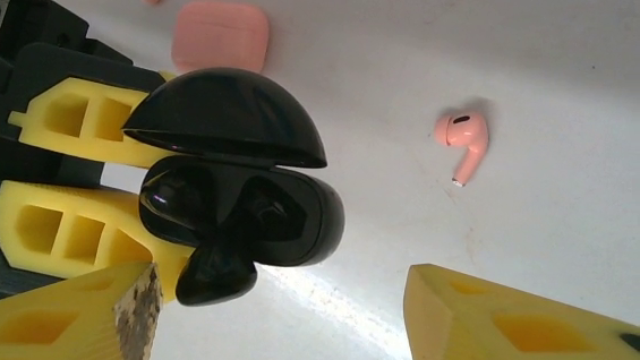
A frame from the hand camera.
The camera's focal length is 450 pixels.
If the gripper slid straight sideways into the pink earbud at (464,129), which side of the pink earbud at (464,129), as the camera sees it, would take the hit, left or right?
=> left
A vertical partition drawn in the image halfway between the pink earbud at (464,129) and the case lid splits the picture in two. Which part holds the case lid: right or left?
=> left
